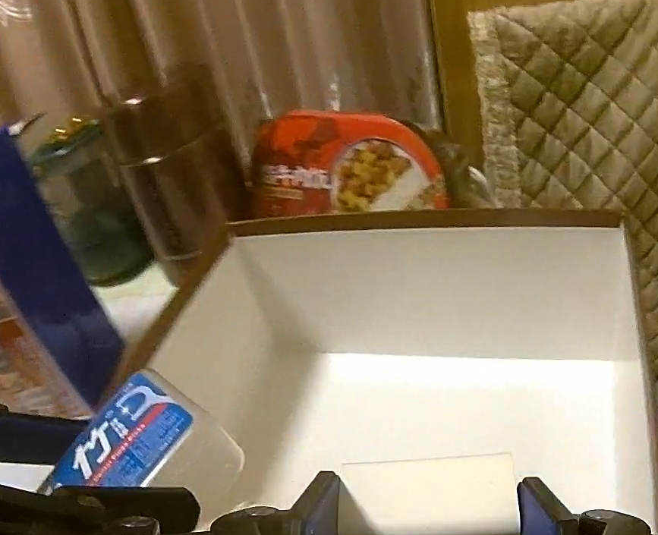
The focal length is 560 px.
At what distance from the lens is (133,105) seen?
453mm

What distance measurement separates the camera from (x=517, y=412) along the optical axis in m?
0.326

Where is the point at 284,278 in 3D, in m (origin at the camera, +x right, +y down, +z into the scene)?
(-0.029, 0.007, 0.374)

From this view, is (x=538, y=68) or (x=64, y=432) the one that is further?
(x=538, y=68)

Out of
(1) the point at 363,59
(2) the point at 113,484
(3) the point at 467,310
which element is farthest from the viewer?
(1) the point at 363,59

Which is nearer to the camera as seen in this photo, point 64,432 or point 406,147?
point 64,432

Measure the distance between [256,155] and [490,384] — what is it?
29.9 cm

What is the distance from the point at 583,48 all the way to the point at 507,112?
0.088 m

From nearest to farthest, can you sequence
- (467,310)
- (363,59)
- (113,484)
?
(113,484) → (467,310) → (363,59)

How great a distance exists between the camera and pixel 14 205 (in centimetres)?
36.6

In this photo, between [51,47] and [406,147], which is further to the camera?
[51,47]

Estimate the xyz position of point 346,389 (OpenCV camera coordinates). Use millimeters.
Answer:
(11, 82, 380)

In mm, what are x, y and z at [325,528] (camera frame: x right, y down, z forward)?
(-2, 55, 112)

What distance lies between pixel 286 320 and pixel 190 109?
0.669 ft

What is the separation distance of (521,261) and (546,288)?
2.5 cm

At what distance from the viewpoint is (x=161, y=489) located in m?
0.161

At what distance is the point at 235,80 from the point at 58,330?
1.133 m

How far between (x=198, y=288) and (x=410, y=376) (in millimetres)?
151

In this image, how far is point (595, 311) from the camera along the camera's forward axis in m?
0.315

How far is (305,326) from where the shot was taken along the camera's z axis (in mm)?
398

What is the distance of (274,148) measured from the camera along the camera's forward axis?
50.3 centimetres

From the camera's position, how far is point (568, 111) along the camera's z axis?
455 mm

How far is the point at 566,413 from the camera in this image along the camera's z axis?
0.315 metres
